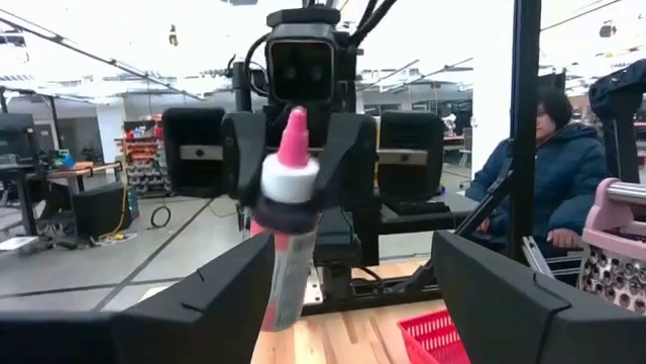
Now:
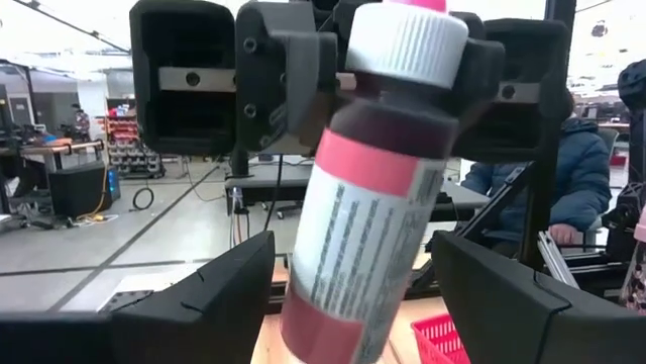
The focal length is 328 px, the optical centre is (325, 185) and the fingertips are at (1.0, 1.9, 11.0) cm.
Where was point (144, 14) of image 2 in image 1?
[169, 118]
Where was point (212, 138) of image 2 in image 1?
[214, 186]
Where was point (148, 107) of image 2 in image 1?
[173, 169]
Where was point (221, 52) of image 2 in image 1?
[218, 132]
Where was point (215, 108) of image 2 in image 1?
[215, 166]
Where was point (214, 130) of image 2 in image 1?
[215, 181]
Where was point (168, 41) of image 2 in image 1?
[184, 130]
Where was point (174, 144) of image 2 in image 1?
[188, 191]
